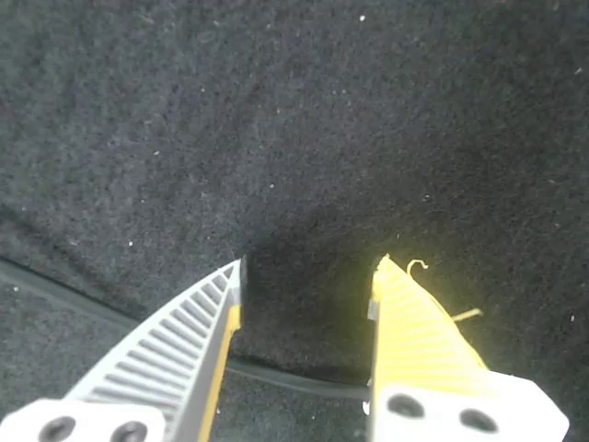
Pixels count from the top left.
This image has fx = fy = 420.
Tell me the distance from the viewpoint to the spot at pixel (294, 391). It's 13.8 centimeters away.
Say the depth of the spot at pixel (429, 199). Close to 12.2 centimeters.
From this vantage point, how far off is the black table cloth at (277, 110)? 11.3 centimeters or so.
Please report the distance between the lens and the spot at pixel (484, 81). Maybe 11.4 centimeters.
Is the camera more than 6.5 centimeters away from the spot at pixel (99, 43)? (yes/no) yes
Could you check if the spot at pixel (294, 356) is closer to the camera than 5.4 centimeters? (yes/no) no
